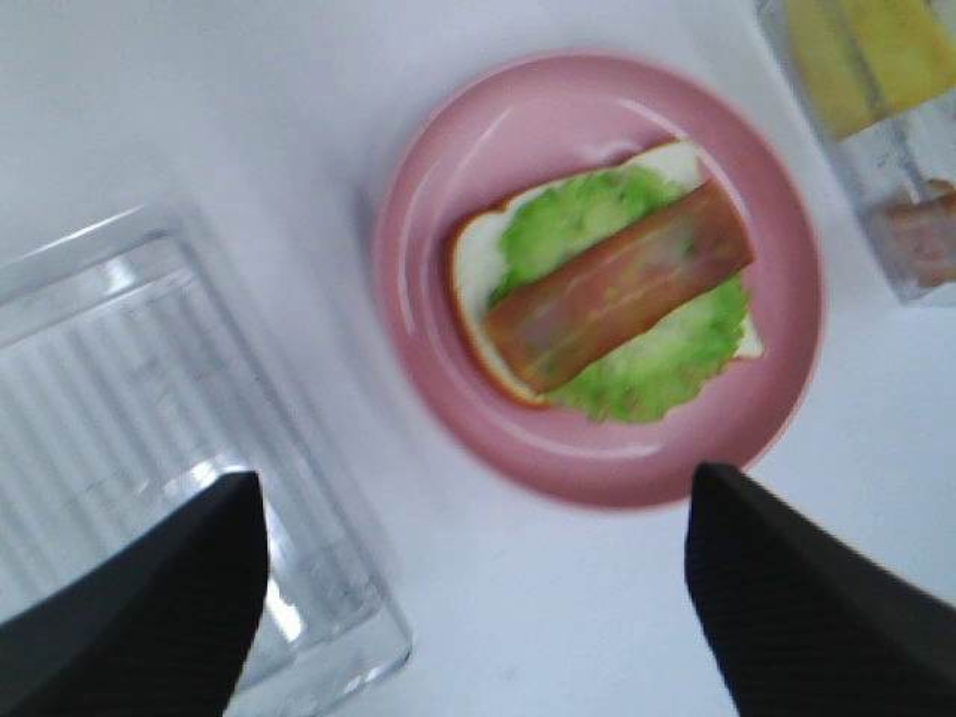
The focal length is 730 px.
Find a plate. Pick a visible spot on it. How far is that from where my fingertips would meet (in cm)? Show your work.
Where the fingertips would meet: at (474, 519), depth ~ 12.1 cm
Plate: at (542, 118), depth ~ 34.3 cm
Forward = object depth - fingertip depth = 34.3 - 12.1 = 22.2 cm
Right of the fingertips ~ 3.2 cm
Down from the fingertips ~ -12.8 cm
Total distance = sqrt(forward**2 + right**2 + down**2) = sqrt(22.2**2 + 3.2**2 + (-12.8)**2) = 25.8 cm
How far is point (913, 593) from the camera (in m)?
0.081
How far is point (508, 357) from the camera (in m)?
0.309
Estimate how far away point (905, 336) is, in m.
0.391
